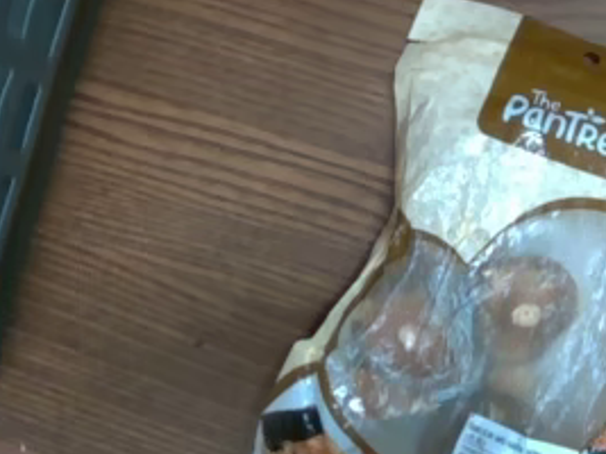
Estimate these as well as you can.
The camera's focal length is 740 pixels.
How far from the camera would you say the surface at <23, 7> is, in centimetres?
27.3 cm.
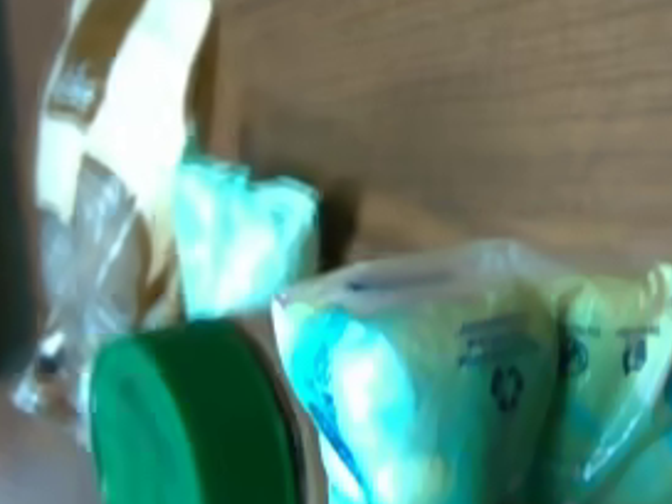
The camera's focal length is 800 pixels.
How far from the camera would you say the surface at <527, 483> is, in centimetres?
9.0 cm.
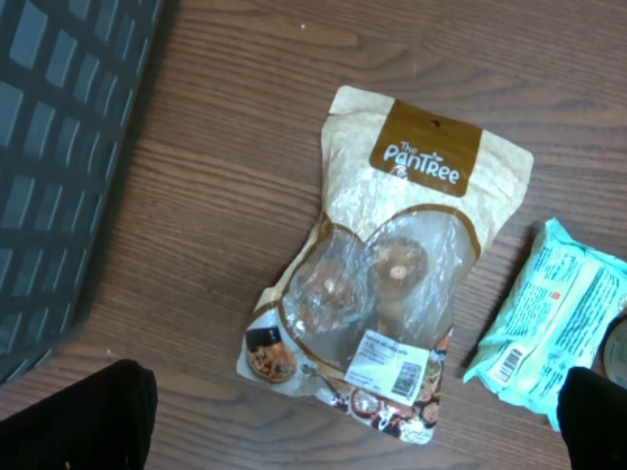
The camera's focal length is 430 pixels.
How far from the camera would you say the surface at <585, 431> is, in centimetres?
8.0 cm.
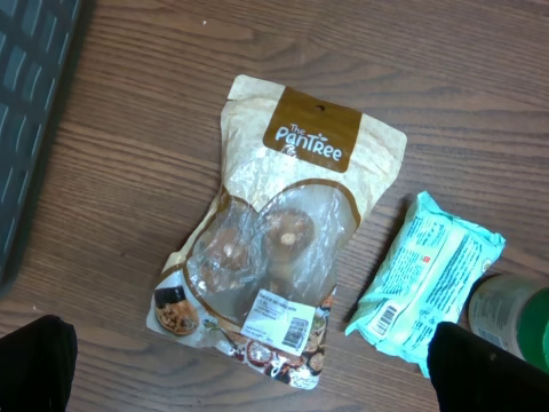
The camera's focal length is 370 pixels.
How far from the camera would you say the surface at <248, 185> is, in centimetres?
28.5 cm.
